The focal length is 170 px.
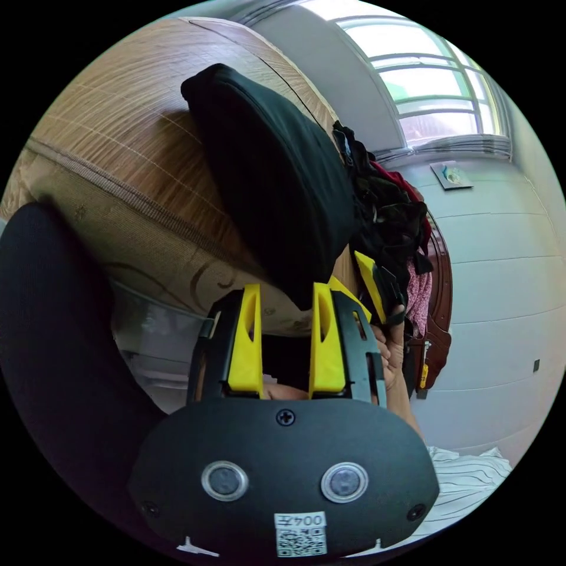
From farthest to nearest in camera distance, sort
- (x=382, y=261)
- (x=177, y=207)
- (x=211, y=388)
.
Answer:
(x=382, y=261), (x=177, y=207), (x=211, y=388)

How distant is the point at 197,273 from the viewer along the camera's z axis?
172 millimetres

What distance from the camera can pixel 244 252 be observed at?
0.633 ft

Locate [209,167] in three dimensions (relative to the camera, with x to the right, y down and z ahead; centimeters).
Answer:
(-9.0, -14.1, 15.2)

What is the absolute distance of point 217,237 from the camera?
16.5 cm

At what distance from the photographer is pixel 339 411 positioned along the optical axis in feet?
0.154

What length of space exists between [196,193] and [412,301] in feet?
3.210

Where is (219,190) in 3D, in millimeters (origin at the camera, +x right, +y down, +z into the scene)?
(-77, -112, 163)

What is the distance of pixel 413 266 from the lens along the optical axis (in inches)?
29.11

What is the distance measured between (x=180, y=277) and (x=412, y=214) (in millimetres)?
887

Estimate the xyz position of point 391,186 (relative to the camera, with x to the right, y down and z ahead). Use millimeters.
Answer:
(583, -564, 709)

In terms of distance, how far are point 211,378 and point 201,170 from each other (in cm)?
20.2

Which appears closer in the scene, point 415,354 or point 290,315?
point 290,315

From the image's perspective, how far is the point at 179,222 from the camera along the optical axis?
132 millimetres

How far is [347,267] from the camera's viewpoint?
50.9 centimetres

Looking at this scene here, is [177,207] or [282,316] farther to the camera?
[282,316]

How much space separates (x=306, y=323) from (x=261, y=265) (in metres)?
0.203

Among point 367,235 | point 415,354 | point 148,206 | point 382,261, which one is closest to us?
point 148,206

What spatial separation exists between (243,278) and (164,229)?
0.108 m

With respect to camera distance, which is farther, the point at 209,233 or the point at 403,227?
the point at 403,227

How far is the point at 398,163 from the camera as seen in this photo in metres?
1.723

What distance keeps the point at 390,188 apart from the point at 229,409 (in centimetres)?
106.9

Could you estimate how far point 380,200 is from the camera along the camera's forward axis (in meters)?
0.732
